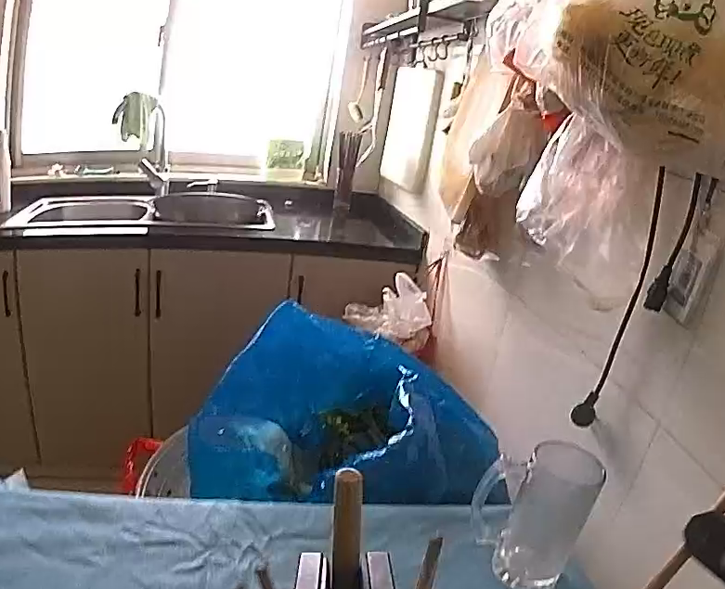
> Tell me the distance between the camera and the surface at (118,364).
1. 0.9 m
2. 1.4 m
2
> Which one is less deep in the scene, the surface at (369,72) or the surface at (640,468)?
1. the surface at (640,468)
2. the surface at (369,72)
1
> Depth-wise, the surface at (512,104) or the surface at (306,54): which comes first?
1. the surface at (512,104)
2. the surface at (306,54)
1
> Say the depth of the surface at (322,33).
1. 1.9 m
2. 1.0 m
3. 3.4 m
1
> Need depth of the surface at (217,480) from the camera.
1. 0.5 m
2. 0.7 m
2
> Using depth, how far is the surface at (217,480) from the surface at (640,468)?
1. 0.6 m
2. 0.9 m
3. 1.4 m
1
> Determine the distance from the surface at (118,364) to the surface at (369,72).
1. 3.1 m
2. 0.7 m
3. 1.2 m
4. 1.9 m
3
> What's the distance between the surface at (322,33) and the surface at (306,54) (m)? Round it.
0.1 m
